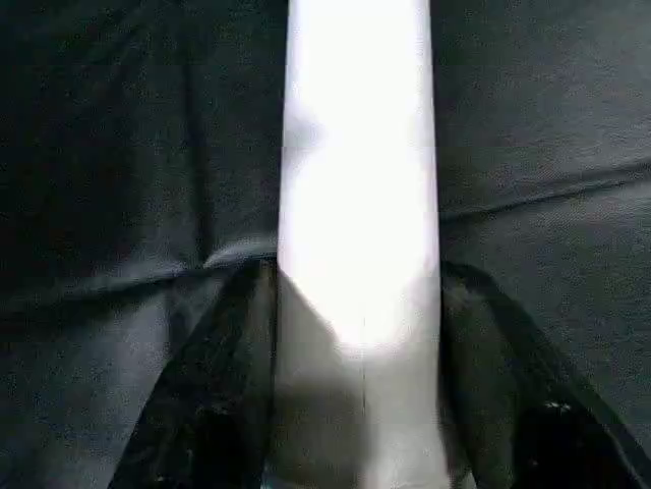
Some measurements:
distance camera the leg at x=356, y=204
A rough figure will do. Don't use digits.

Ninety-two millimetres

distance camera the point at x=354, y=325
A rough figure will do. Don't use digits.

Eighty-seven millimetres

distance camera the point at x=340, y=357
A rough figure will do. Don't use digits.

Eighty-six millimetres

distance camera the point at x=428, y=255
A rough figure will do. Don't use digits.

Ninety-four millimetres

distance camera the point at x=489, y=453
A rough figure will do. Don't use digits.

Seventy-three millimetres

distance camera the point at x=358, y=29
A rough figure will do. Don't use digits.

One hundred millimetres

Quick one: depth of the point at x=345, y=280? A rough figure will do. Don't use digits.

Eighty-nine millimetres

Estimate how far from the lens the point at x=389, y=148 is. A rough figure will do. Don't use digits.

Ninety-four millimetres

